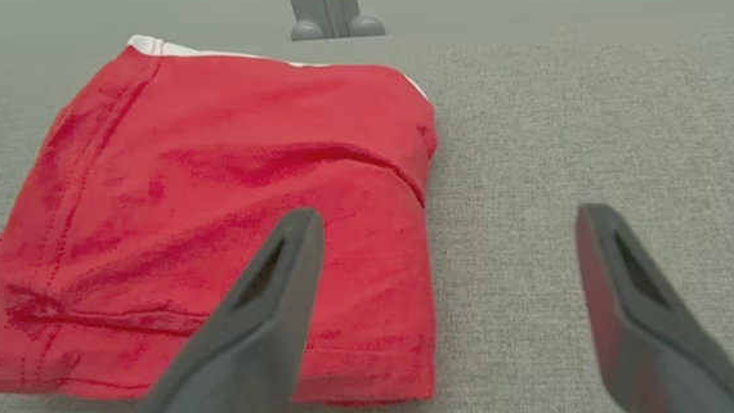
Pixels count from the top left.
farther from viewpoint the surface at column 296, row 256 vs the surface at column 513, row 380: the surface at column 513, row 380
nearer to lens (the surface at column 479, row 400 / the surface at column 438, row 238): the surface at column 479, row 400
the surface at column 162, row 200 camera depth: 23.8cm
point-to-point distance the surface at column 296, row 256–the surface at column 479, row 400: 13.1cm
